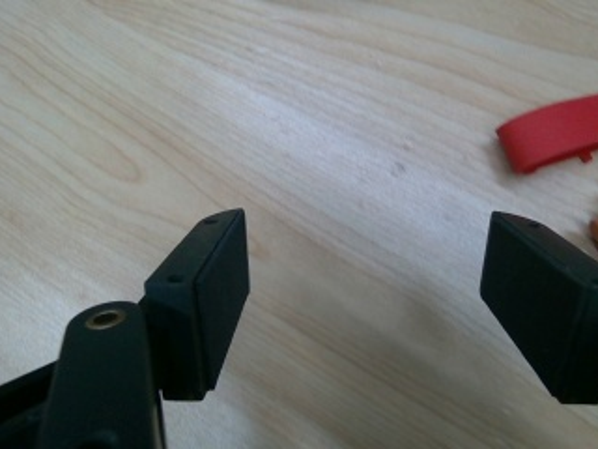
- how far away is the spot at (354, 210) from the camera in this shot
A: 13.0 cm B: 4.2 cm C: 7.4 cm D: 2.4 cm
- A
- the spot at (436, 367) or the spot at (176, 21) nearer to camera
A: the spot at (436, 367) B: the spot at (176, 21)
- A
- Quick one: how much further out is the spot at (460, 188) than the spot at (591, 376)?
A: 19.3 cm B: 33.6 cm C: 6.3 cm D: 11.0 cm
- C
